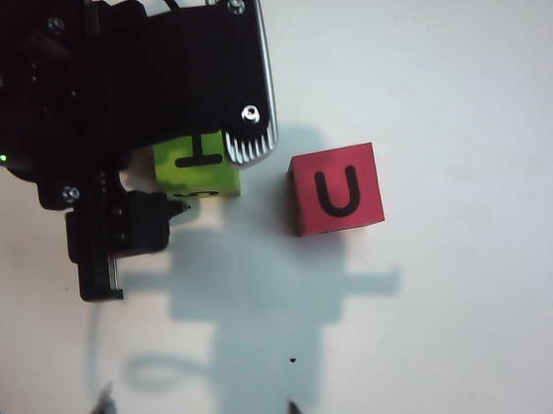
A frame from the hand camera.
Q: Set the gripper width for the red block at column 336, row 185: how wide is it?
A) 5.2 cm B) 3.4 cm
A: A
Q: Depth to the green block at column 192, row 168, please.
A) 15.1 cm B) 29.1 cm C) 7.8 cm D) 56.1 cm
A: B
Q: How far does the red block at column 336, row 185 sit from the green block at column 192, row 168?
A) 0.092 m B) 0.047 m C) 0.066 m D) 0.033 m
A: A
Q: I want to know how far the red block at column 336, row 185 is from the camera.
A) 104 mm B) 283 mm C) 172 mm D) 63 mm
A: B
